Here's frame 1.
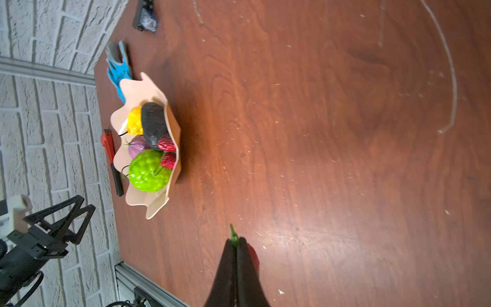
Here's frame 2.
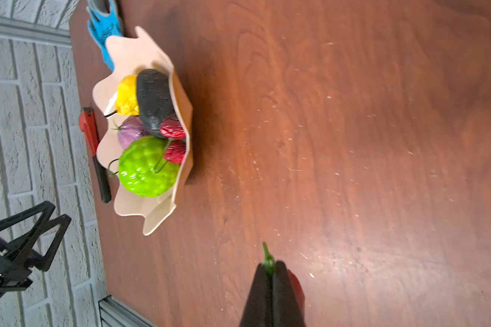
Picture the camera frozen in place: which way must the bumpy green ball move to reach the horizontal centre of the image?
right

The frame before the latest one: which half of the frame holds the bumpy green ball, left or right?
left

